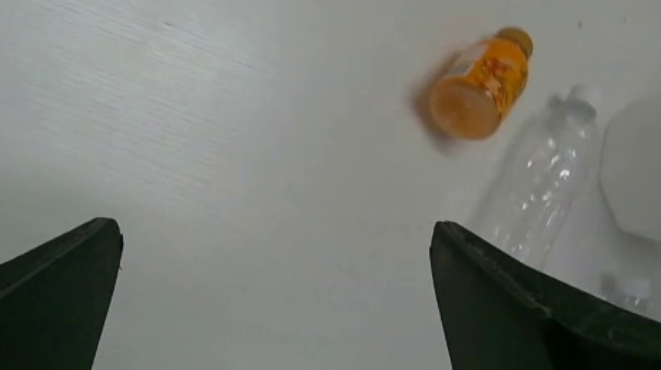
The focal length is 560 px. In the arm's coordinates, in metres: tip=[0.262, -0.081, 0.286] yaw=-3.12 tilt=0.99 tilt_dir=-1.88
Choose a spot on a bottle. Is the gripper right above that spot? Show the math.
Bottle: at (477, 92)
Where the gripper would land: (117, 202)
Error right in the picture ≈ 0.266 m
Error up in the picture ≈ 0.087 m
Picture right, in the arm's axes = (cos(yaw), sin(yaw)) = (cos(-3.12), sin(-3.12)) = (-1.000, -0.022)
Picture up, in the arm's axes = (-sin(yaw), cos(yaw)) = (0.022, -1.000)
Move = error right * picture right + error up * picture up = 0.266 * (-1.000, -0.022) + 0.087 * (0.022, -1.000) = (-0.264, -0.093) m
Goal = tip + move = (0.262, -0.081) + (-0.264, -0.093) = (-0.002, -0.174) m
Length of the move = sqrt((-0.264)^2 + (-0.093)^2) = 0.280 m
Lined up (within 0.02 m)? 0.280 >= 0.02, so no
